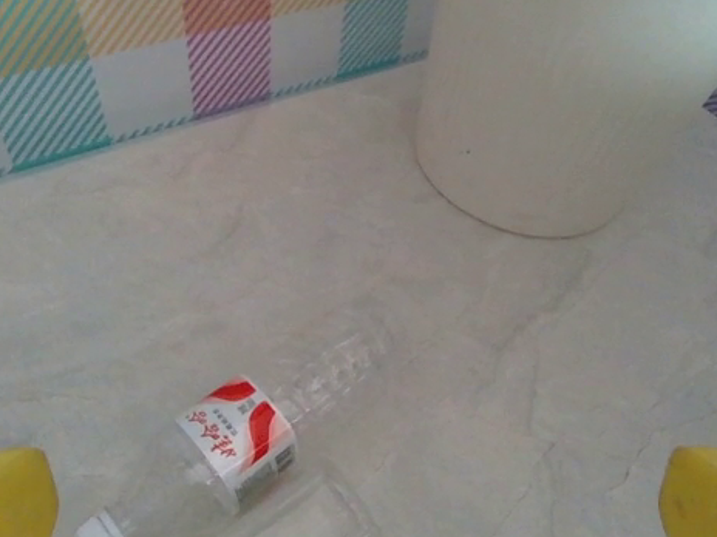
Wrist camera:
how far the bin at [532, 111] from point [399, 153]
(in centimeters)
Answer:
roughly 18.1 cm
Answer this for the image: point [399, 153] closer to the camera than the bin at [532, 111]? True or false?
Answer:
false
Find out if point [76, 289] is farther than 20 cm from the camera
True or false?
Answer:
true
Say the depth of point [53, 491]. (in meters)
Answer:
roughly 0.093 m
